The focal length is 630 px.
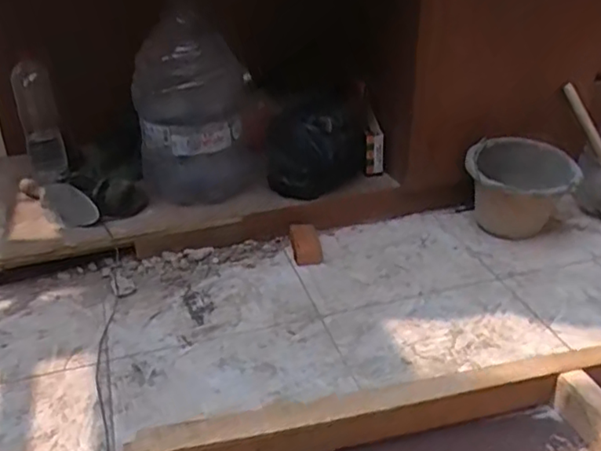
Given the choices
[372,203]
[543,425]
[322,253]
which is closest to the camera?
[543,425]

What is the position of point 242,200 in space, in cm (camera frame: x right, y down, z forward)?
(-13.0, -5.6, 141.0)

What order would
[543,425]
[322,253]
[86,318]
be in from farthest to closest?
[322,253]
[86,318]
[543,425]

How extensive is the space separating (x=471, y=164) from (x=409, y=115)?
0.239 metres

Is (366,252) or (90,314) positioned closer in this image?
(90,314)

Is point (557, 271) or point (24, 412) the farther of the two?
point (557, 271)

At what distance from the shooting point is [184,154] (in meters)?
1.357

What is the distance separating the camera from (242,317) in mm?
1215

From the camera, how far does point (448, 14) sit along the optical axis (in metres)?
1.360

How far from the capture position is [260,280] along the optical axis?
130.4 centimetres

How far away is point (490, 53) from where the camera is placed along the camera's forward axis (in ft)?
4.676

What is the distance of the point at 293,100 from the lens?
1407 mm

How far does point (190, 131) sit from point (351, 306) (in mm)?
495

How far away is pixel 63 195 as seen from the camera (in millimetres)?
1360

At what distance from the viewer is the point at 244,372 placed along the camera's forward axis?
108.6cm

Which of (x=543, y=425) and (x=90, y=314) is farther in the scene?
(x=90, y=314)

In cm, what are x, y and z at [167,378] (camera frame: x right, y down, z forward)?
(-22.6, 26.0, 106.7)

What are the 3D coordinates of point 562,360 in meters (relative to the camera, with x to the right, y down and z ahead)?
(0.359, 0.184, 0.858)

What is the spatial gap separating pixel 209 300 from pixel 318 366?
0.283 metres

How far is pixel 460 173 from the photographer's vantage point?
155.4cm

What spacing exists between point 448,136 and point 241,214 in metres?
0.548

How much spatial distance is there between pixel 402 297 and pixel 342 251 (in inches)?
8.49

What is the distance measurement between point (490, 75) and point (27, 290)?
1.120 metres
